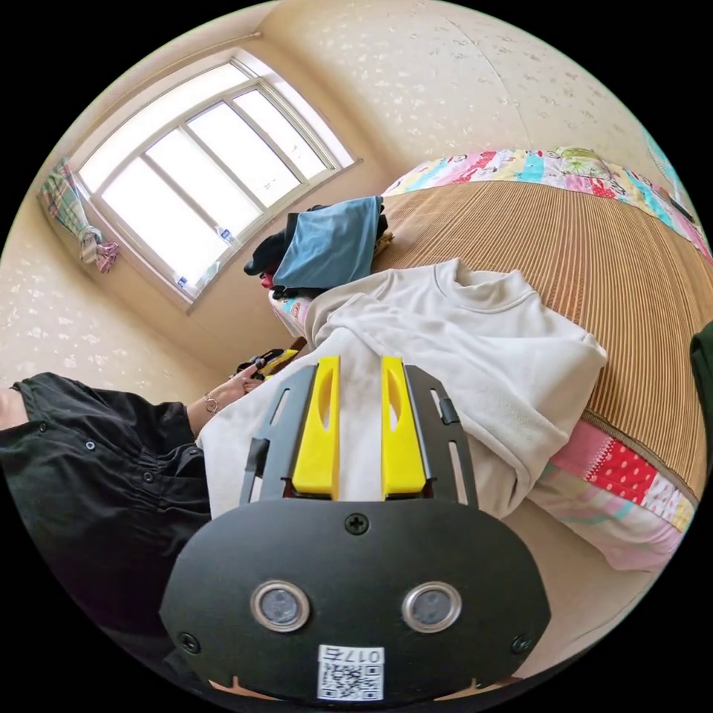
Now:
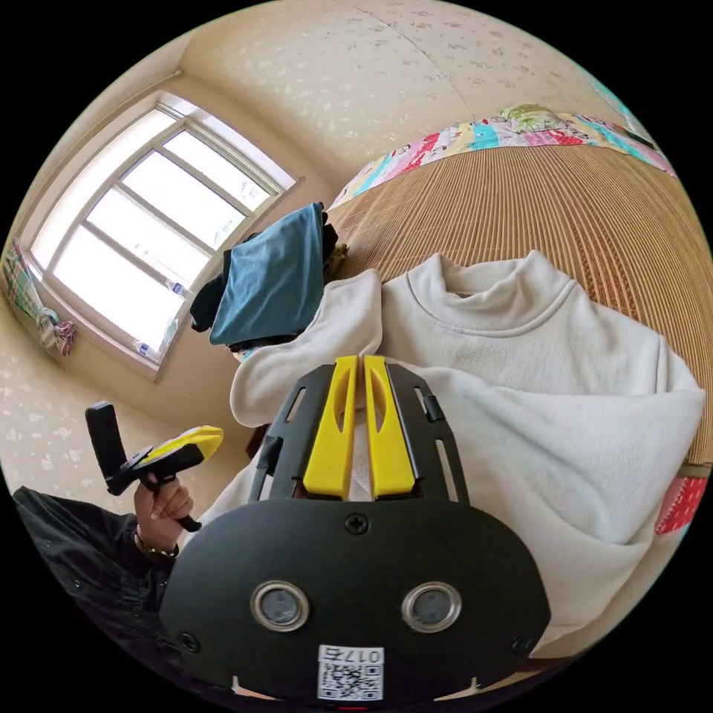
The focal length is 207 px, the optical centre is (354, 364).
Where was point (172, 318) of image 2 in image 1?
[214, 260]
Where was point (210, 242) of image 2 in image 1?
[263, 199]
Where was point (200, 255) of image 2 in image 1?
[253, 209]
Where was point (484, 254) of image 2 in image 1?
[488, 266]
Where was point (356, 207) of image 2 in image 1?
[406, 202]
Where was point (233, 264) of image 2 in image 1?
[299, 226]
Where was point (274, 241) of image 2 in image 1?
[339, 217]
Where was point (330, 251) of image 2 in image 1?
[379, 236]
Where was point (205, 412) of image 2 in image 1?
[222, 349]
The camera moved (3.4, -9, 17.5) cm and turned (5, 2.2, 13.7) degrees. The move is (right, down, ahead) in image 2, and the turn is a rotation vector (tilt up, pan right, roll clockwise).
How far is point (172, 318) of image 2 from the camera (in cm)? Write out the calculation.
Match in image 1: (214, 260)
Lens distortion: too large to triangulate
Depth ≈ 131.1 cm
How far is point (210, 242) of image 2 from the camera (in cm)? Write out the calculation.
Match in image 1: (263, 199)
Lens distortion: too large to triangulate
Depth ≈ 142.5 cm
